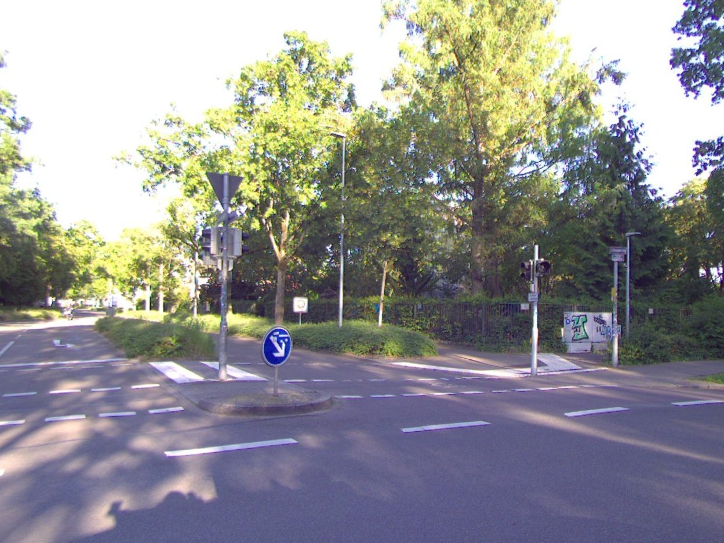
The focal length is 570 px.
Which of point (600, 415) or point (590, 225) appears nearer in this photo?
point (600, 415)

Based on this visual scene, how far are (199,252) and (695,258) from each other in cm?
4134

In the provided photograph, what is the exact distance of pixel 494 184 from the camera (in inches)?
1032

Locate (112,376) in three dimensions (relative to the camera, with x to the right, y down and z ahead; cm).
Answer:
(-529, 216, 1223)

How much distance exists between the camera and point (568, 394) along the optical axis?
1086 centimetres

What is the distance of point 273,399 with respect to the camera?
8.78 meters

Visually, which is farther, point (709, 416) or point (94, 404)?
point (94, 404)

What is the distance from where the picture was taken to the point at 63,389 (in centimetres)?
1060

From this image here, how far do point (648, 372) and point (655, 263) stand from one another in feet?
43.4

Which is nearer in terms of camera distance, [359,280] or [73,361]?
[73,361]

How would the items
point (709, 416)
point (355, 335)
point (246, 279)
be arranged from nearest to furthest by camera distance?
point (709, 416)
point (355, 335)
point (246, 279)

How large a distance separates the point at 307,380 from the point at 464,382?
11.6 ft

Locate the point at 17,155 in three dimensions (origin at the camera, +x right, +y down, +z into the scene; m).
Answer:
(-25.20, -8.11, 43.42)

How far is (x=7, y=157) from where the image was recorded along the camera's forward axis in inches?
1684

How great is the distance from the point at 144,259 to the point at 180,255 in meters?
14.7

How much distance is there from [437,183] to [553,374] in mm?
14144

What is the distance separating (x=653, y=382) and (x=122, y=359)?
13.7m

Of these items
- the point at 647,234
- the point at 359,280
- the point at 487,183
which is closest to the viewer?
the point at 487,183

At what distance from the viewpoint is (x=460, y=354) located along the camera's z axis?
1909cm

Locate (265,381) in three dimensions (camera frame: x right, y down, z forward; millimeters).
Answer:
(-1914, 2097, 11315)

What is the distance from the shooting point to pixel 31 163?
4698 centimetres

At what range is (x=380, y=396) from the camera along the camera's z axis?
990cm

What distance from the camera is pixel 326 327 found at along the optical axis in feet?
74.6
